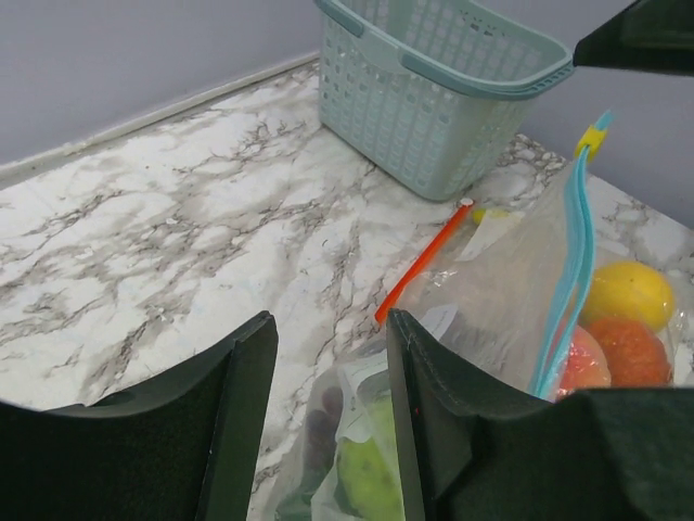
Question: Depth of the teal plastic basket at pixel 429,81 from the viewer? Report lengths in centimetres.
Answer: 41.8 cm

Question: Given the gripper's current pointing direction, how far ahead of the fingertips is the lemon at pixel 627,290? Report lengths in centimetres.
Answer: 15.2 cm

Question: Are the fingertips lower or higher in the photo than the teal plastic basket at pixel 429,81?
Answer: Lower

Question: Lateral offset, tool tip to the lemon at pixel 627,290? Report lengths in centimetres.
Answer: 26.8 cm to the right

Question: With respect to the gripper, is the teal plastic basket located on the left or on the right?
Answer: Right

